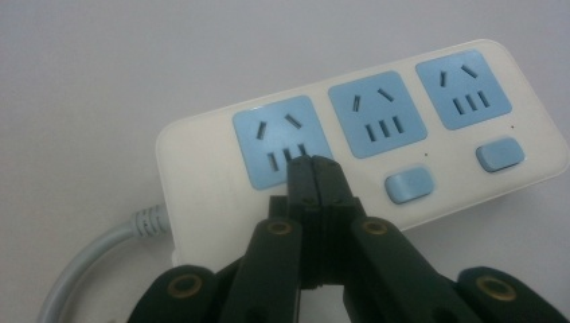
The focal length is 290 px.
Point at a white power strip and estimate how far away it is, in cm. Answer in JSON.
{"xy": [377, 135], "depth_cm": 12.1}
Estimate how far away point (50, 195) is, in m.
0.14
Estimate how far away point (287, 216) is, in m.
0.08
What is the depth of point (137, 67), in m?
0.16
